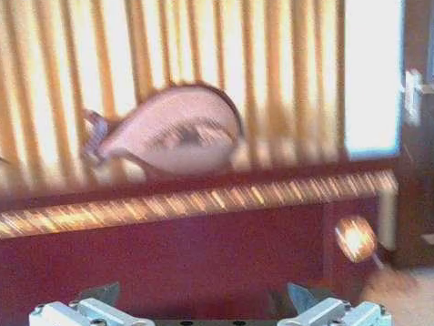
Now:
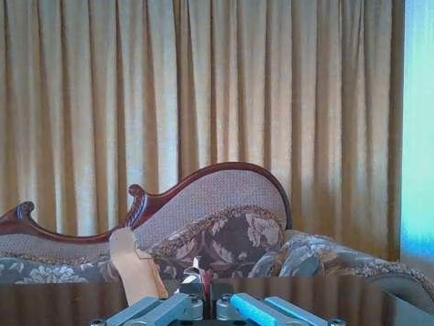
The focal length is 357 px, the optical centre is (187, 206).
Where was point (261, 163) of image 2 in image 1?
[216, 84]
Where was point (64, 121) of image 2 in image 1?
[12, 53]
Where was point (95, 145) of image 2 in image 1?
[49, 76]
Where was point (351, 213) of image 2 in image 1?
[304, 128]
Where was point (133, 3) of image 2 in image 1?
out of view
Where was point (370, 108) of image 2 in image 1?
[319, 22]
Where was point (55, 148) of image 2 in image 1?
[7, 82]
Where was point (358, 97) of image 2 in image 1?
[308, 12]
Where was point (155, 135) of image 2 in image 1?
[108, 62]
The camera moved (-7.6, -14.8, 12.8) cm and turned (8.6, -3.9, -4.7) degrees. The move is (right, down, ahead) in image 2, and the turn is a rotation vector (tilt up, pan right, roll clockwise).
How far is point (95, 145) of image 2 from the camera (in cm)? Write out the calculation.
Match in image 1: (49, 76)
Lens distortion: small
Corrected for the turn = (49, 76) rotated by (-8.6, 3.9, 4.7) degrees = (90, 127)
Disparity in y = 127 - 145 = -18 px
Pixels from centre = 127 - 206 = -79 px
Depth = (focal length * move down - pixels from centre * move ahead) / disparity = (357 * (-14.8) - (-79) * 12.8) / (-18) = (-5283.6 - (-1011.2)) / (-18) = -4272.4 / (-18) = 237.4 cm
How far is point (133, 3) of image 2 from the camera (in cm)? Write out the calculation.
Match in image 1: out of view, so can't triangulate
Depth by eye ~ 228.5 cm
